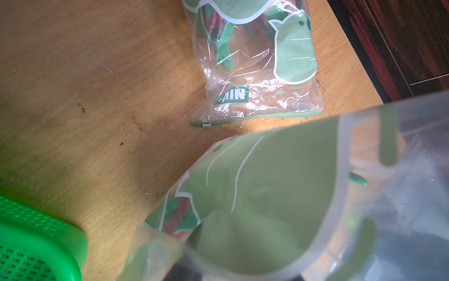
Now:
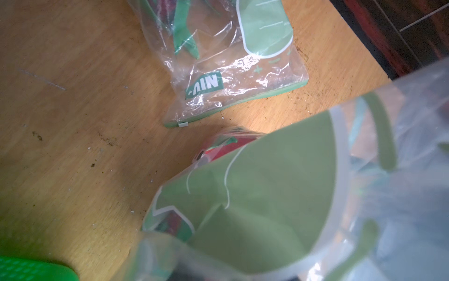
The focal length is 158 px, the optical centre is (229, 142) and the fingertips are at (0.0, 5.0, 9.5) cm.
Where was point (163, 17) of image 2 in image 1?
[213, 33]
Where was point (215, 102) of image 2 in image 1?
[238, 112]
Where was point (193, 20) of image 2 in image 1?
[236, 41]
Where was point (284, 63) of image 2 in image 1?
[304, 91]
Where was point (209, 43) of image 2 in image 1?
[245, 62]
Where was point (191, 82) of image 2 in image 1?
[223, 91]
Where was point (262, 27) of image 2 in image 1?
[292, 58]
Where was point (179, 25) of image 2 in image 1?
[224, 43]
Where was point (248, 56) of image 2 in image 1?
[275, 79]
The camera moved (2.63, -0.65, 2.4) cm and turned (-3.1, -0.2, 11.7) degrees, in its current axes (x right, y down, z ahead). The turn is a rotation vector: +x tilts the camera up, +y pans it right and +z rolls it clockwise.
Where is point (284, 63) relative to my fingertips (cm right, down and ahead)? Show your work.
In image 1: (304, 91)
Lens distortion: small
With the camera's turn undone = (304, 91) rotated by (3.1, 0.2, -11.7) degrees = (293, 67)
Parallax in x = 293 - 284 = 9 px, too small to triangulate
Estimated depth: about 25.2 cm
Right of the camera: about 8.7 cm
Down from the camera: about -11.8 cm
From the fingertips = (right, down, depth) - fingertips = (8.7, -11.8, 25.2) - (0.0, 5.0, 9.5) = (8.7, -16.8, 15.7) cm
Would closing now pinch that exact spot? no
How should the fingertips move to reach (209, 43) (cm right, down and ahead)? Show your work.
In image 1: (245, 62)
Lens distortion: small, but non-square pixels can throw off triangulation
Estimated depth: about 20.2 cm
Right of the camera: about -2.7 cm
Down from the camera: about -11.9 cm
From the fingertips = (right, down, depth) - fingertips = (-2.7, -11.9, 20.2) - (0.0, 5.0, 9.5) = (-2.7, -16.9, 10.7) cm
Would closing now pinch that exact spot? no
